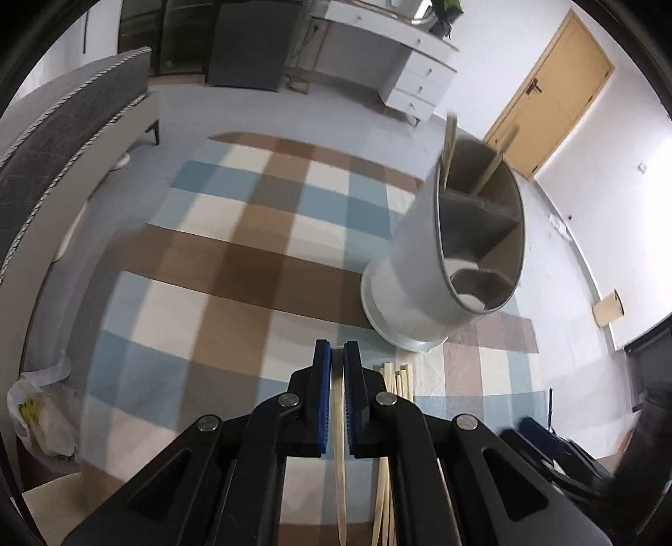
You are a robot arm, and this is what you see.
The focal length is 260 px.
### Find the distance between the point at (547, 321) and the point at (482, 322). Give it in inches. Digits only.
44.5

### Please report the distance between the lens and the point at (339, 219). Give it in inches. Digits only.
16.2

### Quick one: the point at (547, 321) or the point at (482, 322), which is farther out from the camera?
point at (547, 321)

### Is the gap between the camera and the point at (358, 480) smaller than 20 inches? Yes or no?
yes

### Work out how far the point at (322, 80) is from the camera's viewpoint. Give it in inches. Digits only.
64.6

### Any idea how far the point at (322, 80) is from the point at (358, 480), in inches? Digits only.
93.7

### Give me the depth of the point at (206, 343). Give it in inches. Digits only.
10.1

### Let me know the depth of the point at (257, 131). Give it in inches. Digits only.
42.2

